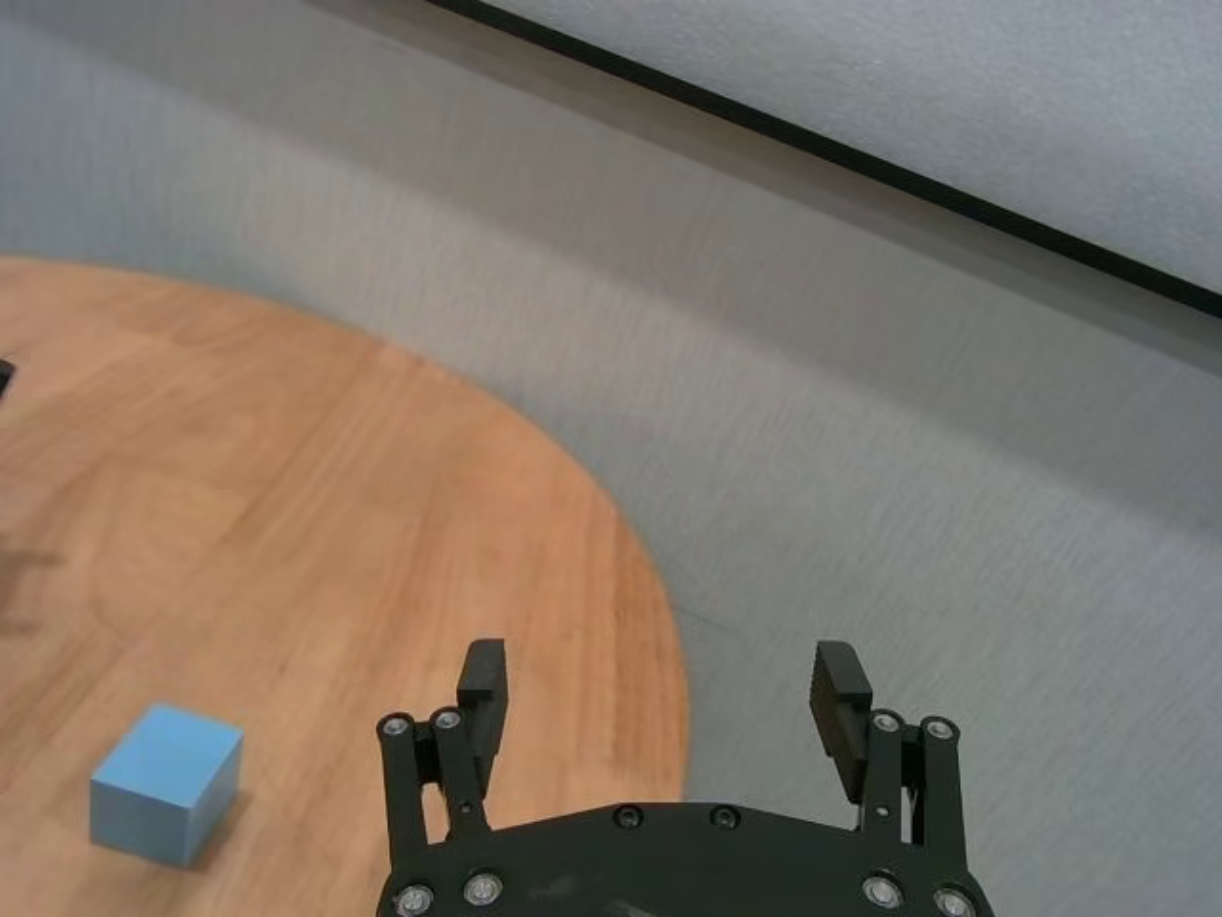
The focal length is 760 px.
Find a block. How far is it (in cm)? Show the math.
Position in the image: (163, 788)
Edge pixels: (101, 765), (229, 804)
Size in the image = √((229 - 101)² + (804 - 765)²) = 134 px
Real size ≈ 4.0 cm
Depth = focal length × real size / size in the image = 760 × 4.0 / 134 = 22.7 cm
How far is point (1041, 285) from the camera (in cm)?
45.1
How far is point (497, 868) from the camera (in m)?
0.101
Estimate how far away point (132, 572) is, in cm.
31.1
